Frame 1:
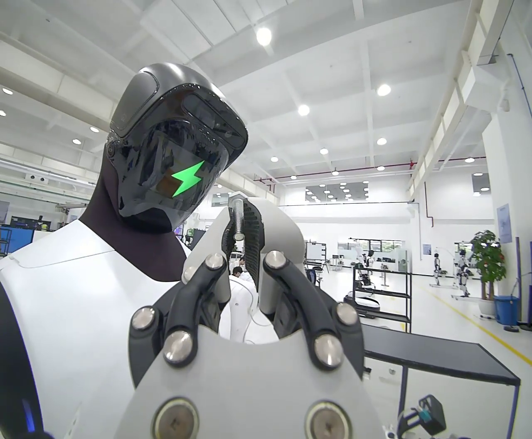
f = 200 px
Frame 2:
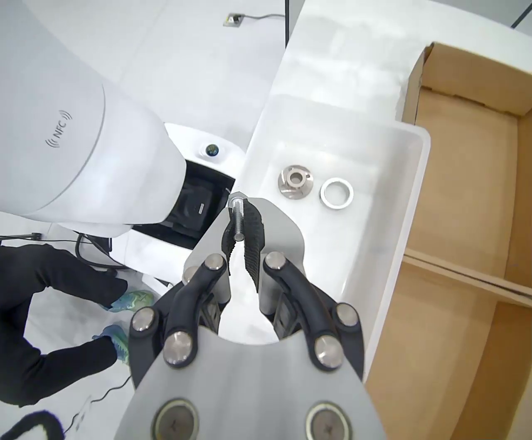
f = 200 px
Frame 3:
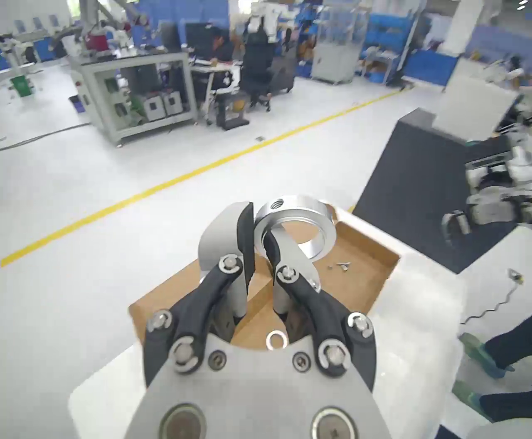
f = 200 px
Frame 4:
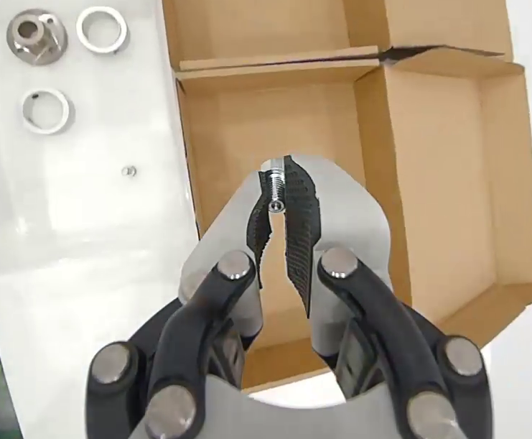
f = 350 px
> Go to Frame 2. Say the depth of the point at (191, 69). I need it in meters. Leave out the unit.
1.21
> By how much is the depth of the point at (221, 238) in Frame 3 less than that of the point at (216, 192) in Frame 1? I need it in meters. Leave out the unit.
7.13
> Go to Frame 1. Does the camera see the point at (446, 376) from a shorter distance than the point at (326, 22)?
Yes.
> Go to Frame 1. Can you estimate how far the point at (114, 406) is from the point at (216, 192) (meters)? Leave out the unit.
7.23
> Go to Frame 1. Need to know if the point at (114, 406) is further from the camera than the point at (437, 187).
No.
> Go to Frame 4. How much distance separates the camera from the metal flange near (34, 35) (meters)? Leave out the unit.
0.34
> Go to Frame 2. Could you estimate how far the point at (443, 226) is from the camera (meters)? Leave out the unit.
0.28
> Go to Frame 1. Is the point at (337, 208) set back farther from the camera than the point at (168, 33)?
Yes.
